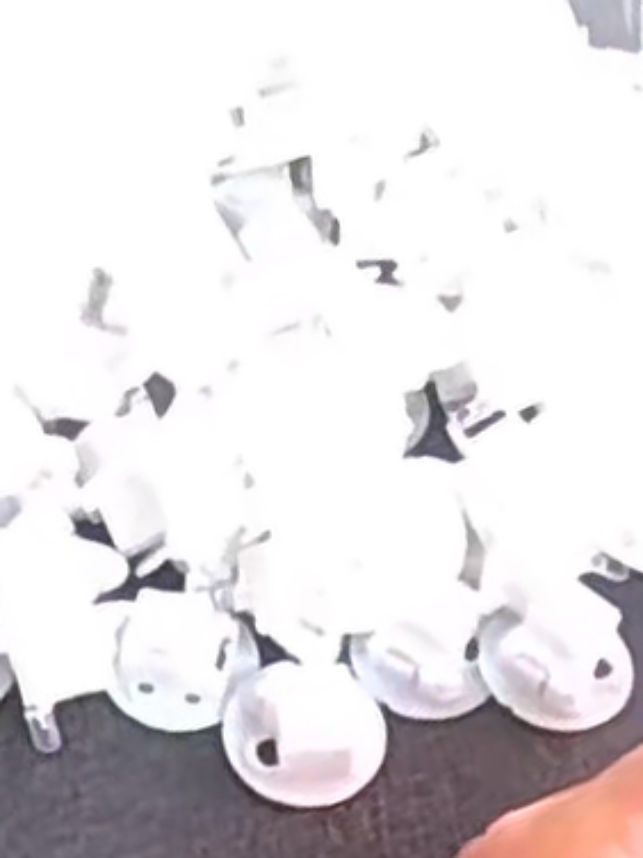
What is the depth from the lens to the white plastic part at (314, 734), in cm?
31.5
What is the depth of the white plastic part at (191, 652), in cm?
32.2
